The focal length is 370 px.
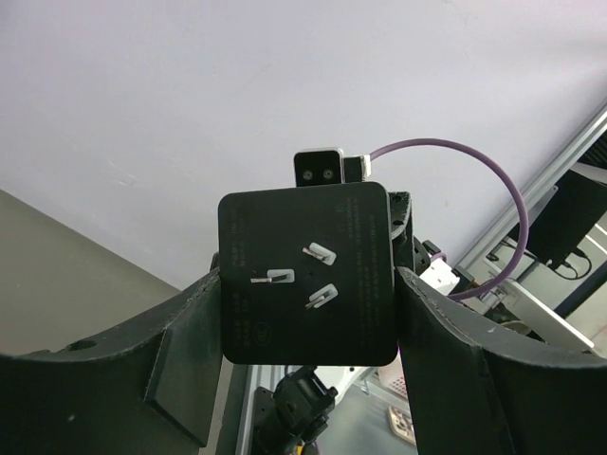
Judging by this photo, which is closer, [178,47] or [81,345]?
[81,345]

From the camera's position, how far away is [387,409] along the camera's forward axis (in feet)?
2.940

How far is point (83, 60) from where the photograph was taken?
0.661 m

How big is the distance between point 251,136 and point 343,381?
477 mm

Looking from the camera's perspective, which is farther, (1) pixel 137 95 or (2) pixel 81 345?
(1) pixel 137 95

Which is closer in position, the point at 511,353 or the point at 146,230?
the point at 511,353

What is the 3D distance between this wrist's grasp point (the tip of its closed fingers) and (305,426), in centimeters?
44.0

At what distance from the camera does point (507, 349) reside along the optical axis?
0.226 ft

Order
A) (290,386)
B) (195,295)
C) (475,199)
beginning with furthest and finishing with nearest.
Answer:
(475,199) > (290,386) > (195,295)

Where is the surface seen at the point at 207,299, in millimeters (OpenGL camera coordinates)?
(-31, -22, -115)

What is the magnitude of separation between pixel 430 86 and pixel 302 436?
2.140 feet

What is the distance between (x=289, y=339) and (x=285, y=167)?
0.653 metres

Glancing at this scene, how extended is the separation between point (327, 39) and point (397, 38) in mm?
131

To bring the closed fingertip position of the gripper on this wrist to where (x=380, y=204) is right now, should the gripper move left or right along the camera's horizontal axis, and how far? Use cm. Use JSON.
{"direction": "right", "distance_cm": 2.3}

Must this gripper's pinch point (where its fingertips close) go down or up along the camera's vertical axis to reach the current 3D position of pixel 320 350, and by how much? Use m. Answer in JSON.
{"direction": "down", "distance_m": 0.022}

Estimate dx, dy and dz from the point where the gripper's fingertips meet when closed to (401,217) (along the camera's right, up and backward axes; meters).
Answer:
(0.066, 0.027, -0.115)

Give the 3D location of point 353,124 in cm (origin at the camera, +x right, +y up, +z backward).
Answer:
(8.9, 20.5, -73.4)

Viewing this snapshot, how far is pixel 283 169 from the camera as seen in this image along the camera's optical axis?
757 millimetres

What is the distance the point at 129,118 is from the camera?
0.701 meters

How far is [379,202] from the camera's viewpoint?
4.80 inches

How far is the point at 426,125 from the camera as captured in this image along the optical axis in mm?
745

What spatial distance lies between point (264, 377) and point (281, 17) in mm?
668

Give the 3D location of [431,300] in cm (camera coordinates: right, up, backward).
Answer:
(3.5, -2.1, -10.6)

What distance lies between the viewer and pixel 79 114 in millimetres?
693

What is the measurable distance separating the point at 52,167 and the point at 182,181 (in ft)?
0.828

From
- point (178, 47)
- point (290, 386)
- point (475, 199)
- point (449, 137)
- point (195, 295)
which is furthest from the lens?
point (475, 199)

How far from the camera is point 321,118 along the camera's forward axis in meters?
0.725
